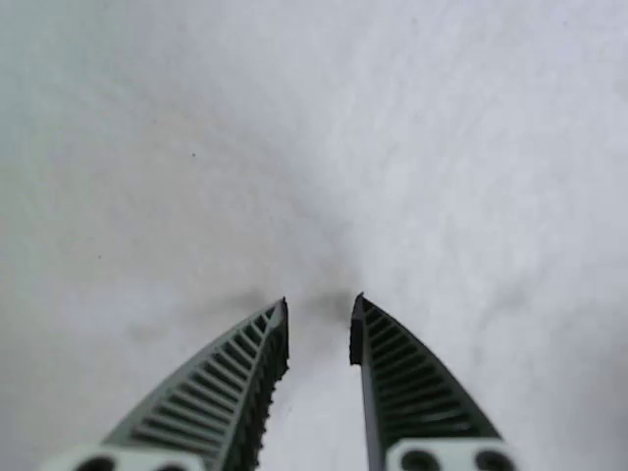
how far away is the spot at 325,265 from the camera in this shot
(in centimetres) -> about 12.8 centimetres
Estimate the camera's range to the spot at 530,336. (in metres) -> about 0.131 metres
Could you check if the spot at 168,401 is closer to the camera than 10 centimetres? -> yes
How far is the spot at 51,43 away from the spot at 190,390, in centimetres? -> about 9.9 centimetres
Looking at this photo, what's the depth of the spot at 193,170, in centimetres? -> about 12.4 centimetres
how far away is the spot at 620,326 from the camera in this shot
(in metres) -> about 0.131 metres
